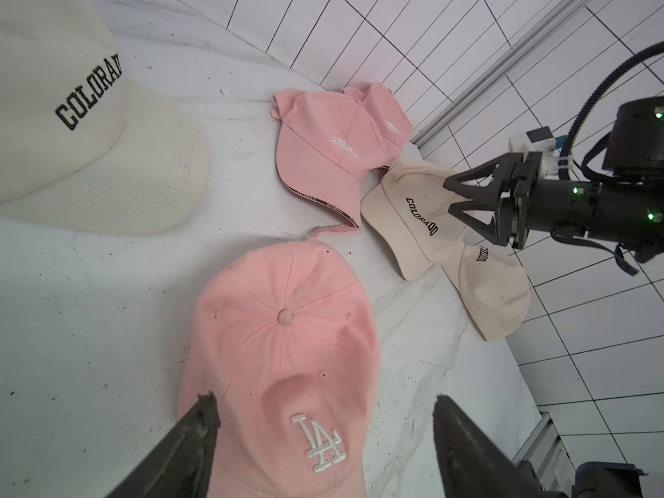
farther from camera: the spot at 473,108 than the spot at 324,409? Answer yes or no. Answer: Yes
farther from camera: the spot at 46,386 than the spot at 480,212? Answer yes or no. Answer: No
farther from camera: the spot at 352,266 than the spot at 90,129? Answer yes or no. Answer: Yes
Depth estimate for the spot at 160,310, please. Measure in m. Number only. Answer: 0.210
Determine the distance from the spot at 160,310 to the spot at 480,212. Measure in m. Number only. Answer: 0.418
